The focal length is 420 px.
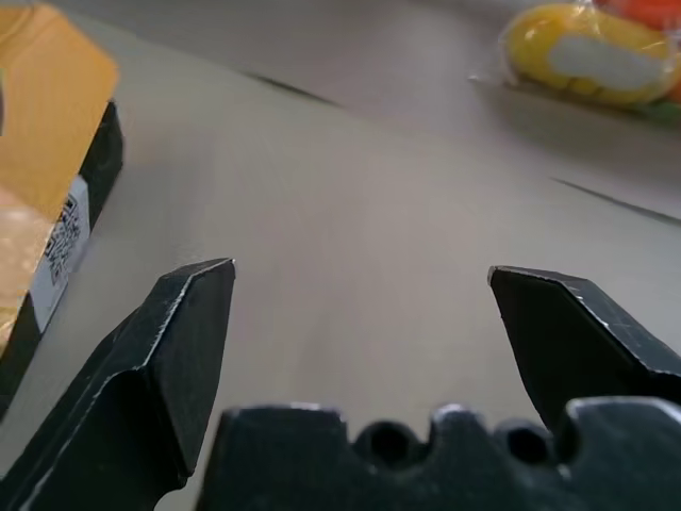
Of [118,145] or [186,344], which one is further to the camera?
[118,145]

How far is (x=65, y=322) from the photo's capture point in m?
0.126

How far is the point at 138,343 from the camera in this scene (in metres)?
0.061

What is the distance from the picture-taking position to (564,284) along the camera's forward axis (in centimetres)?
7.5

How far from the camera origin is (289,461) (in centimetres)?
5.1

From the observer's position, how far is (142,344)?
6.1 centimetres

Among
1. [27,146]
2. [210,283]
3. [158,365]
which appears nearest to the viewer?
[158,365]

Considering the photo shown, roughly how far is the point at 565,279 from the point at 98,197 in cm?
14.6

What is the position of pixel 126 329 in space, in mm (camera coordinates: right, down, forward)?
(-32, 12, 65)

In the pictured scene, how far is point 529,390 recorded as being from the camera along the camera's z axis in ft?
0.274

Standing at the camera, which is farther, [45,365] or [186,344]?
[45,365]

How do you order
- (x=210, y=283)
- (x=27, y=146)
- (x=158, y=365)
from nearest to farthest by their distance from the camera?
(x=158, y=365) < (x=210, y=283) < (x=27, y=146)

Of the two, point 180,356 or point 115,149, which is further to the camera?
point 115,149

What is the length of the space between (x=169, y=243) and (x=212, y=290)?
69 mm

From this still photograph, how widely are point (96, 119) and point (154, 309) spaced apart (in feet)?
0.314

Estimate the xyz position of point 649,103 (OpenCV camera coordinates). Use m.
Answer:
(0.173, -0.083, 0.228)

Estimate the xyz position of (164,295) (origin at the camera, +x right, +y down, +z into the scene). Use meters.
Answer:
(-0.029, 0.007, 0.071)

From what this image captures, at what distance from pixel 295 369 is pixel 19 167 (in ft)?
0.311

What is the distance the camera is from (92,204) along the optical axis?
14.4 centimetres

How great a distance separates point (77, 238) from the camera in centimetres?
13.5

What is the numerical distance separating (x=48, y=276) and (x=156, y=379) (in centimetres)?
9.2

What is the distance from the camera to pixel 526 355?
0.085 metres
